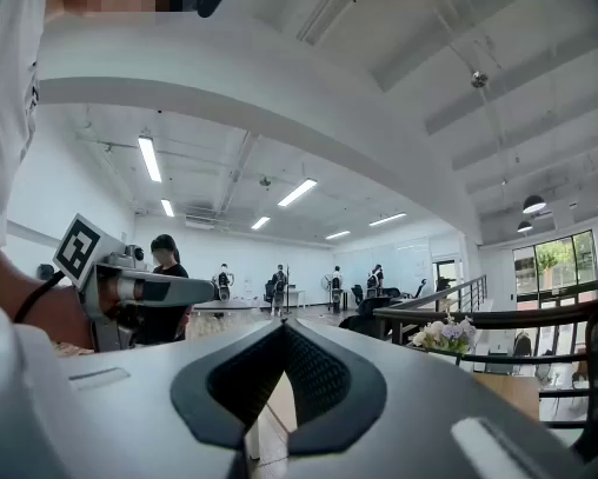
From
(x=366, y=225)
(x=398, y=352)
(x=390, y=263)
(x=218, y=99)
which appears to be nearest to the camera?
(x=398, y=352)

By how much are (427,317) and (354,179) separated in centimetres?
391.6

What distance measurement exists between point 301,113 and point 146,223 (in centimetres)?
626.7

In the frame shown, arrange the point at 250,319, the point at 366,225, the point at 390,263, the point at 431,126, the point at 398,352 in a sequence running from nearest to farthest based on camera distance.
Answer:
the point at 398,352 < the point at 431,126 < the point at 250,319 < the point at 390,263 < the point at 366,225

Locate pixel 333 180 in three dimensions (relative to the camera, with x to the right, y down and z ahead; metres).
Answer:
(0.875, -1.467, 4.263)

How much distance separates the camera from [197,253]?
5.361 m

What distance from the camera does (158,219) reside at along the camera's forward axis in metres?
4.927

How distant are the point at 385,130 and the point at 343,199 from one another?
340.2 centimetres

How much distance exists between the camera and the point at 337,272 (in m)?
5.795

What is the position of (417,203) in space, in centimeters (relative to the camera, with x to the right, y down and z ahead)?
(160.6, -48.5, 214.4)

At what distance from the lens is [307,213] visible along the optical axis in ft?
19.489

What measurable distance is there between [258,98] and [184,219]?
5760 millimetres

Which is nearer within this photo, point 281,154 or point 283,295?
point 281,154

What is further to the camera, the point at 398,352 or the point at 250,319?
the point at 250,319

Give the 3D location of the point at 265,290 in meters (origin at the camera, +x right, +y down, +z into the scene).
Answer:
(-1.161, 1.774, 5.990)

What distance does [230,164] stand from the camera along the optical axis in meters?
3.265

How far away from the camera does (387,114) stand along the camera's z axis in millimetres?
1967

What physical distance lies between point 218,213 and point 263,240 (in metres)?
1.850

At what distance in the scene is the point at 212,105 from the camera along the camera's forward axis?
0.825 m

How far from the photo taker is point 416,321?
0.924 meters

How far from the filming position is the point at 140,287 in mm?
132

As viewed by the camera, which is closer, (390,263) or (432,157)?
(432,157)

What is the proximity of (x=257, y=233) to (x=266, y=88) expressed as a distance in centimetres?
555.9
